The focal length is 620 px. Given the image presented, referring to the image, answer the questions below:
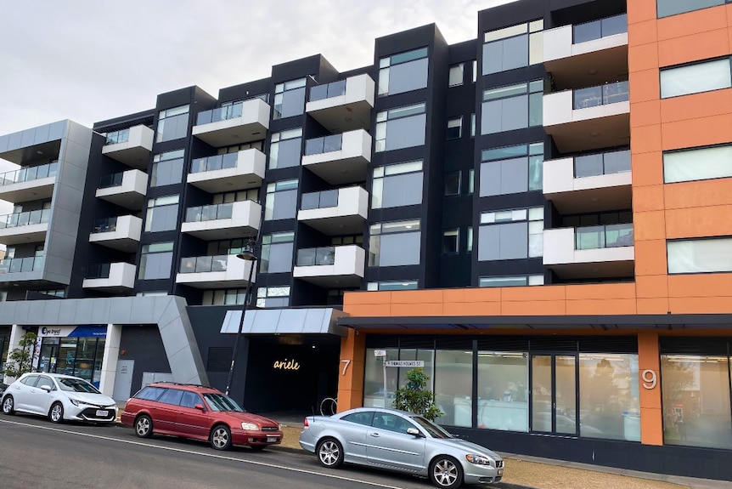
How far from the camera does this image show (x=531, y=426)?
68.9ft

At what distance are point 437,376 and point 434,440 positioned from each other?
29.4ft

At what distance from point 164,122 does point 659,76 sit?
29.2 m

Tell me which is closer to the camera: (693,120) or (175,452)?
(175,452)

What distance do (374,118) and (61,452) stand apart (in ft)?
75.3

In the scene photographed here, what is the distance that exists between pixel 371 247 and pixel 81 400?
15122mm

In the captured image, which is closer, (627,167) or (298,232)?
(627,167)

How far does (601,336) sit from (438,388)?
6.12 m

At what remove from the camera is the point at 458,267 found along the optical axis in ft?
96.7

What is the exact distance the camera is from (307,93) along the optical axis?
3434 cm

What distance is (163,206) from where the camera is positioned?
38062 mm

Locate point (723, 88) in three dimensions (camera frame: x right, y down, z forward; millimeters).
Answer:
(12085, -5259, 20938)

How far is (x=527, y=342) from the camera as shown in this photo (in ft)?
71.6

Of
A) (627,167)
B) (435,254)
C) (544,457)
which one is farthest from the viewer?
(435,254)

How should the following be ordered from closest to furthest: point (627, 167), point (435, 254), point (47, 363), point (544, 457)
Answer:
point (544, 457) < point (627, 167) < point (435, 254) < point (47, 363)

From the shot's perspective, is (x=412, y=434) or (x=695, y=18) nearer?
(x=412, y=434)

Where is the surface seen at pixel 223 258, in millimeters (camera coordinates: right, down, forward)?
(-7817, 793, 34000)

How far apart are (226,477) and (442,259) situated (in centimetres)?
1948

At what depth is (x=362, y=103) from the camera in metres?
32.1

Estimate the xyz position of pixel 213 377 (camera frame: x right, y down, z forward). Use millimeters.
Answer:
(-7280, 6327, 29547)

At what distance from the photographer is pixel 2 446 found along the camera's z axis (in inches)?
539

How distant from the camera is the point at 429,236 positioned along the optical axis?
96.0 feet

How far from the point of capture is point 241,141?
1489 inches
